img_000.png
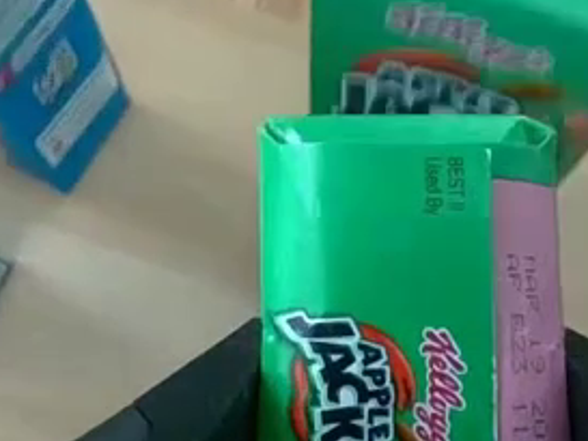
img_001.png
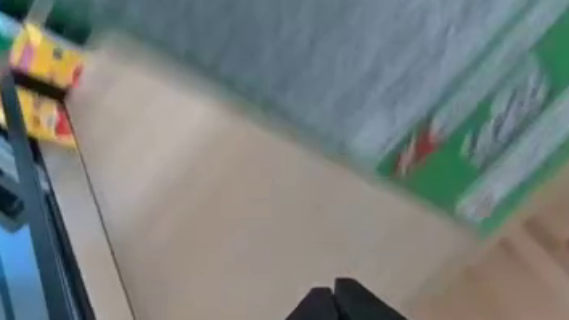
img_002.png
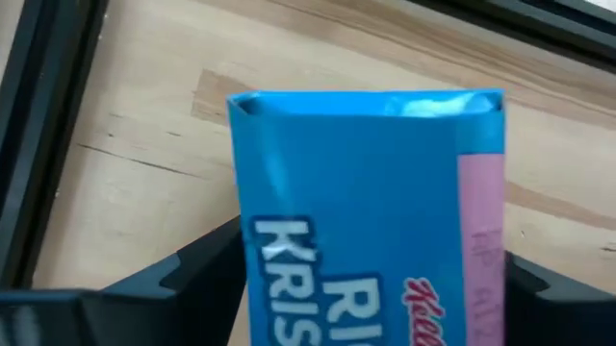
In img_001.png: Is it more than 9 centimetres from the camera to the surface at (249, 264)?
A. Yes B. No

A

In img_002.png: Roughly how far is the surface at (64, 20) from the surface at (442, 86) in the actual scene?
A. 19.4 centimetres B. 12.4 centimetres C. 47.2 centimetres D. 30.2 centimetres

A

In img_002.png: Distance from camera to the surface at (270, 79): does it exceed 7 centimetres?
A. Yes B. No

A

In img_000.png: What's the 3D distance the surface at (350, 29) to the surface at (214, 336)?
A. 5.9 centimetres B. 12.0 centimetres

B

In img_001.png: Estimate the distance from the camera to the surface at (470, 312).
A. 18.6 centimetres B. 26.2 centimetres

B

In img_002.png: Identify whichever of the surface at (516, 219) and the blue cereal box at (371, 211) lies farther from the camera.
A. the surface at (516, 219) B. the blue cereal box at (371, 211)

A

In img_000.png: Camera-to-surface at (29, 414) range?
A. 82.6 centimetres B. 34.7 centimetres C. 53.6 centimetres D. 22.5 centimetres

D

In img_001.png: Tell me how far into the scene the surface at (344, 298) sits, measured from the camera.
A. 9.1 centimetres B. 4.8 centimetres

A

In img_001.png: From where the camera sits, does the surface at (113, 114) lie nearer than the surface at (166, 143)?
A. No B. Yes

A

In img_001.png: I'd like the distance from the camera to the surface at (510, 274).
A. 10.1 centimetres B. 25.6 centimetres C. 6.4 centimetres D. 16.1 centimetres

B

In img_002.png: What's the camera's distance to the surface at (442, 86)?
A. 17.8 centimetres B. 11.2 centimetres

A

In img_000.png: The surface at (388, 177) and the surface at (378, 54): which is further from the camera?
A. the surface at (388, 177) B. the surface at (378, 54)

B

